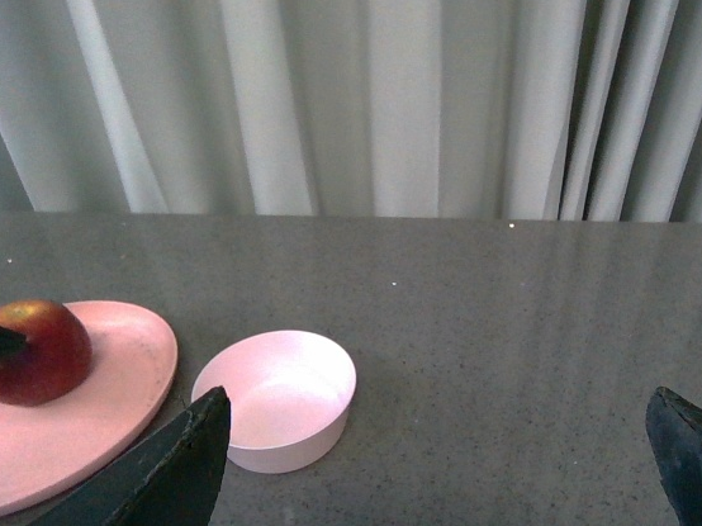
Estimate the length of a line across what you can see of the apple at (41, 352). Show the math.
True size ≈ 8.6 cm
Opposite edges: (41, 299), (41, 403)
Size in the image = 403 - 299 = 104 px
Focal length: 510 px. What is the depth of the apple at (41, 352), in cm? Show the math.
Depth = focal length * true size / size in the image = 510 * 8.6 / 104 = 42.2 cm
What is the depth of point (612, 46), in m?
0.555
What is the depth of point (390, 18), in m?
0.586
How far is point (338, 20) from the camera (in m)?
0.609
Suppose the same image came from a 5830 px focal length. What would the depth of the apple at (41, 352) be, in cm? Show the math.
Depth = focal length * true size / size in the image = 5830 * 8.6 / 104 = 482.1 cm
